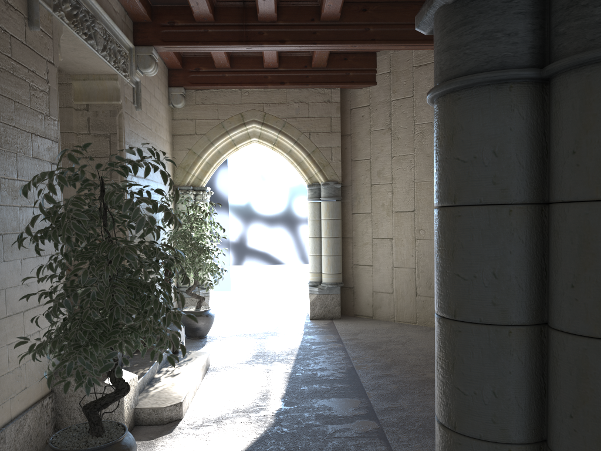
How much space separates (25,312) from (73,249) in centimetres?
82

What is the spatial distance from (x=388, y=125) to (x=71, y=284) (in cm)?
489

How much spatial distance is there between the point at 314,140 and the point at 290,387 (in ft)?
11.8

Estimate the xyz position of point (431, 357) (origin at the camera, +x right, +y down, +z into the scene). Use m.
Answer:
(1.20, 0.99, 4.77)

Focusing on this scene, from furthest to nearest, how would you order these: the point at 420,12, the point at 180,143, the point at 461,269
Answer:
the point at 180,143
the point at 420,12
the point at 461,269

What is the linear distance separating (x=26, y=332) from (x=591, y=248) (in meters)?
2.74

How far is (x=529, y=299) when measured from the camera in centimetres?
99

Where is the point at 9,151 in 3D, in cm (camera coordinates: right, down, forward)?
(-147, -49, 262)

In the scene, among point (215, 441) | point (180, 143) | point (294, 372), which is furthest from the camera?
point (180, 143)

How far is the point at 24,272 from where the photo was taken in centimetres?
274

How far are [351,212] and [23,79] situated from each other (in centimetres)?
459

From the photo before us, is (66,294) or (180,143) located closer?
(66,294)

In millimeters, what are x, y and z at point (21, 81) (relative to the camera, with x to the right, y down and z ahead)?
(-1479, -889, 2754)

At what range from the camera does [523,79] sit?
3.18 feet

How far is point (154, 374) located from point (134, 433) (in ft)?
2.63

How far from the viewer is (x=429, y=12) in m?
1.11

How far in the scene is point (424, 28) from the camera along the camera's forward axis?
1180 millimetres

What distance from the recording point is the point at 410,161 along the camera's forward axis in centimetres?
618

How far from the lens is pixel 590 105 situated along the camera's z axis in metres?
0.87

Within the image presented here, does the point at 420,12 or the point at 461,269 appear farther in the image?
the point at 420,12

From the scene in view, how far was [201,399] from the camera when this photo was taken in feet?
12.3

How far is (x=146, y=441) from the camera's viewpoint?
3.03m

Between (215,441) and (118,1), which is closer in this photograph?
(215,441)
